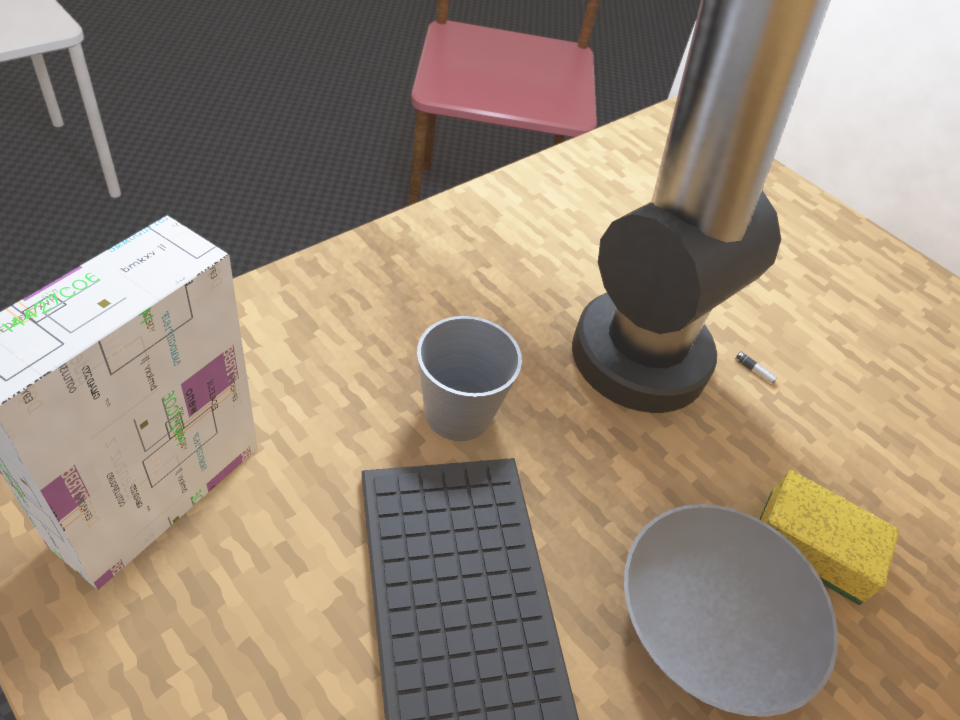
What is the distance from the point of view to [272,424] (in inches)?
25.69

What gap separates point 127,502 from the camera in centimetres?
51.6

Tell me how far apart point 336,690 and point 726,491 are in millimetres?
369

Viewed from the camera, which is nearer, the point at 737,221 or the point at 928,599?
the point at 737,221

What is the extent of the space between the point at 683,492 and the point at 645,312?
0.163m

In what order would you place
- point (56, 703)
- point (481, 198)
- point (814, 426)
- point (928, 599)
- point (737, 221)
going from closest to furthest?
point (56, 703) → point (737, 221) → point (928, 599) → point (814, 426) → point (481, 198)

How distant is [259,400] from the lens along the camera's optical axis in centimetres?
66.7

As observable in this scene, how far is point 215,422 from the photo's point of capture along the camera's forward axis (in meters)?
0.558

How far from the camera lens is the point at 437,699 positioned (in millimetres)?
510

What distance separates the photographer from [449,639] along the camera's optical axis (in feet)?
1.762

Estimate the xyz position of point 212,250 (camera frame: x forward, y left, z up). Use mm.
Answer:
(471, 166, 68)

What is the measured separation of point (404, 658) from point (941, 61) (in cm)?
84.1

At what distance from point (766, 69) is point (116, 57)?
2562 millimetres

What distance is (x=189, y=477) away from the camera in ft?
1.859

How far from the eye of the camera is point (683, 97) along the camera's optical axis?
550 mm

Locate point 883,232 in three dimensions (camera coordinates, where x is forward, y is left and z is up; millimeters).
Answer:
(966, -514, 162)

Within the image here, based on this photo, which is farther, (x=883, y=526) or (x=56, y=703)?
(x=883, y=526)
